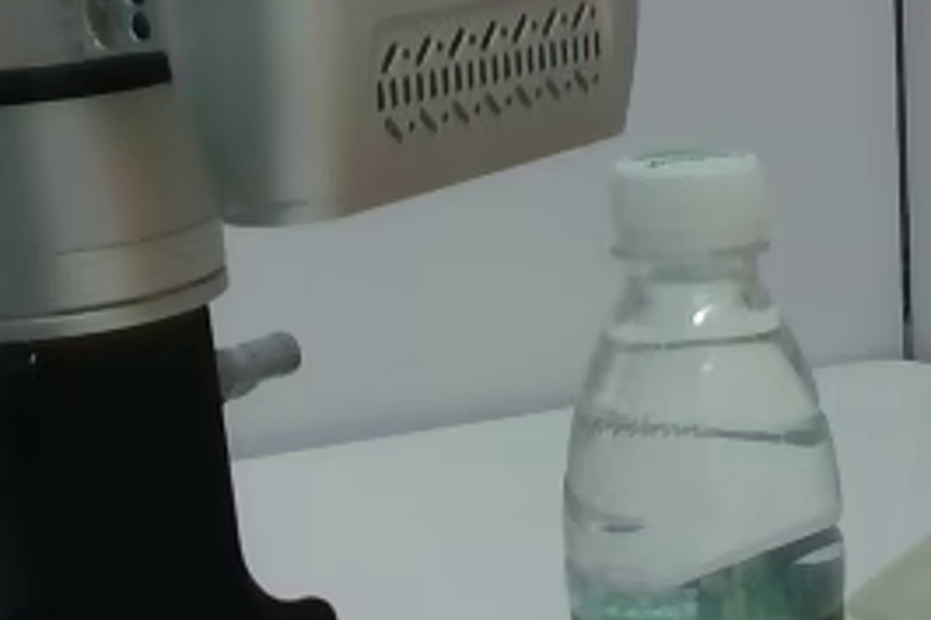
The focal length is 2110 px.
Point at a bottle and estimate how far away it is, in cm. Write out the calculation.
Pixel: (698, 481)
Endpoints: (568, 579), (841, 568)
Apparent size = √((841 − 568)² + (579 − 568)²) = 273 px
Physical size ≈ 5.7 cm
Distance = focal length × physical size ÷ apparent size = 2110 × 5.7 ÷ 273 = 44.1 cm
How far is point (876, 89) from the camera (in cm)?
97.6
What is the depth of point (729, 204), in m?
0.427
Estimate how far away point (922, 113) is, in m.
0.969
